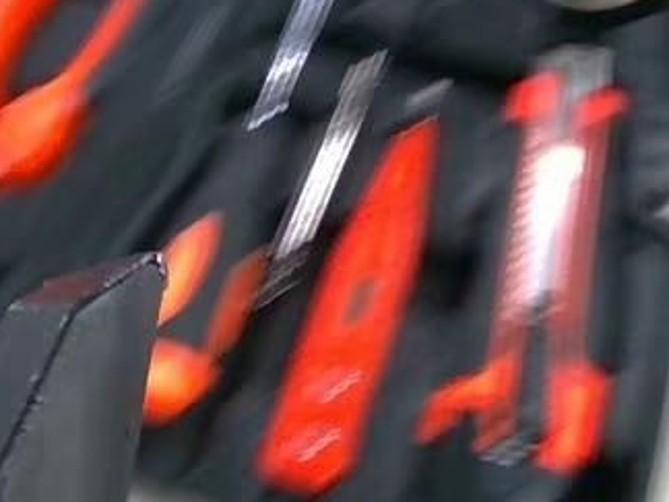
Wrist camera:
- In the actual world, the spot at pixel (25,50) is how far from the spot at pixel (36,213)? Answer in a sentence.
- The actual distance between the spot at pixel (25,50) and the spot at pixel (36,213) is close to 2.5 inches.
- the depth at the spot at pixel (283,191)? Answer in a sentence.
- Measured from the camera, the spot at pixel (283,191) is 8.6 inches away.
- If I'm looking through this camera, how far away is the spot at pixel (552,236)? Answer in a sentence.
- Judging by eye, the spot at pixel (552,236) is 8.4 inches from the camera.
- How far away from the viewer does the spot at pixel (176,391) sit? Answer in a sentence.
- The spot at pixel (176,391) lies at roughly 7.1 inches from the camera.
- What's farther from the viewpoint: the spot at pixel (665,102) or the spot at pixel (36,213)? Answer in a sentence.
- Looking at the spot at pixel (665,102) and the spot at pixel (36,213), the one further back is the spot at pixel (665,102).
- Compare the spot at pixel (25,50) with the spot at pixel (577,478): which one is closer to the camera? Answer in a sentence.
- Of the spot at pixel (25,50) and the spot at pixel (577,478), the shallower in depth is the spot at pixel (577,478).
